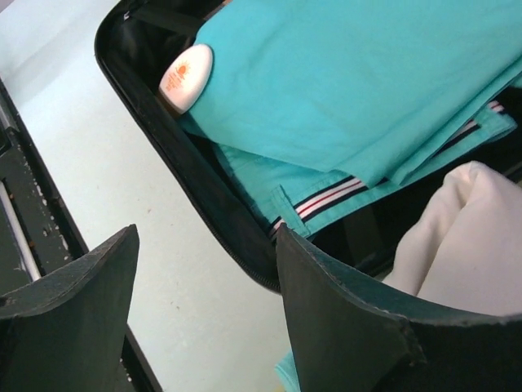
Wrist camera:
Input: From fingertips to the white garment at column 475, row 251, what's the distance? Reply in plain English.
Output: About 0.136 m.
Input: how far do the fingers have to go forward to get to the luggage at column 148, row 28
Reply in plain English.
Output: About 0.370 m.
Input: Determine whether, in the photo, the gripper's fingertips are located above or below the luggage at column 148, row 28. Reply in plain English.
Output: The gripper's fingertips appear below the luggage at column 148, row 28 in the photo.
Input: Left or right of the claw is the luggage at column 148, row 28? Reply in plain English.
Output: That's left.
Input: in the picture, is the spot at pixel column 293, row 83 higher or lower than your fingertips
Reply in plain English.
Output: In the picture, the spot at pixel column 293, row 83 appears higher than the fingertips.
